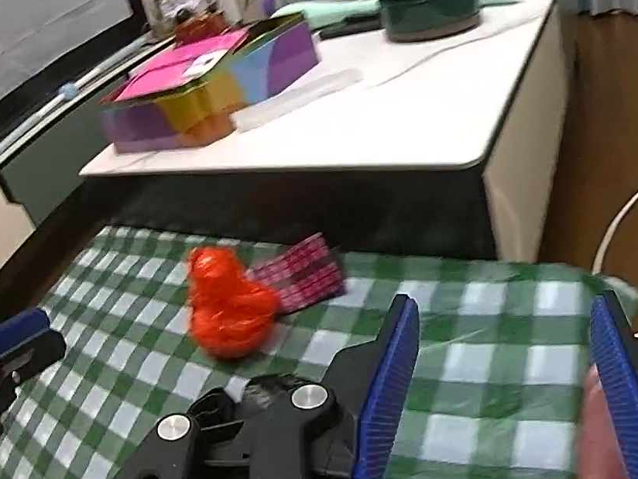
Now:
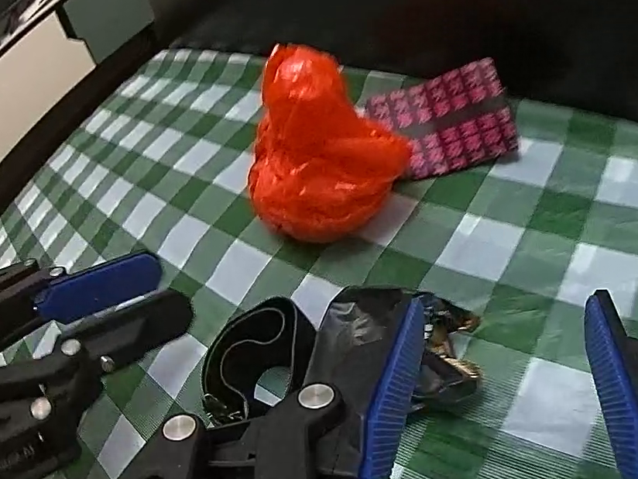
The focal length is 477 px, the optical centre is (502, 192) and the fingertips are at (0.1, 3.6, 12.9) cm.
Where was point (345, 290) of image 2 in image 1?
[252, 378]
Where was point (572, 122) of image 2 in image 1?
[377, 262]
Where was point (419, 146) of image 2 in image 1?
[286, 293]
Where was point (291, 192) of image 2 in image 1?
[214, 329]
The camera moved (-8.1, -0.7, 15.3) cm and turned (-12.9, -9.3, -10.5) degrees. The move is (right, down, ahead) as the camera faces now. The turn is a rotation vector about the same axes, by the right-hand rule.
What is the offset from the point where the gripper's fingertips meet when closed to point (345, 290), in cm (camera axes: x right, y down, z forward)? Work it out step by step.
Same point in image 1: (252, 378)
Lens distortion: too large to triangulate
Depth by eye ~ 18.4 cm
Right of the camera ~ -6.4 cm
Down from the camera ~ 4.0 cm
From the fingertips = (right, down, depth) - fingertips = (-6.4, 4.0, 18.4) - (0.1, 3.6, 12.9) = (-6.5, 0.4, 5.5) cm
Between the fingers? no
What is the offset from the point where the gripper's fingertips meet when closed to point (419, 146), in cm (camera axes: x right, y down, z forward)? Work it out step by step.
Same point in image 1: (286, 293)
Lens distortion: too large to triangulate
Depth by eye ~ 25.1 cm
Right of the camera = (x - centre x) * depth / focal length = (419 - 502) * 25.1 / 477 = -4.4 cm
Down from the camera = (y - centre y) * depth / focal length = (146 - 192) * 25.1 / 477 = -2.4 cm
From the fingertips = (right, down, depth) - fingertips = (-4.4, -2.4, 25.1) - (0.1, 3.6, 12.9) = (-4.5, -6.0, 12.2) cm
Between the fingers? no
